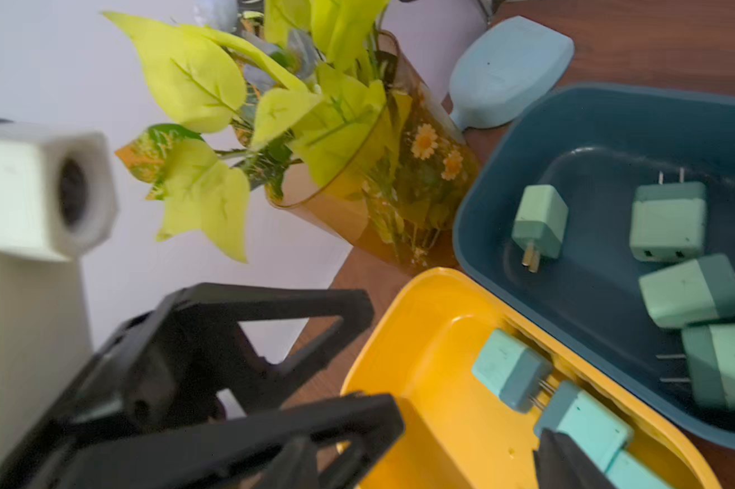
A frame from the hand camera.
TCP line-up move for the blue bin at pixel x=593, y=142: 15 centimetres to the right; 2 centimetres up
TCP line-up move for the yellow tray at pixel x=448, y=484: 2 centimetres to the right; 20 centimetres down
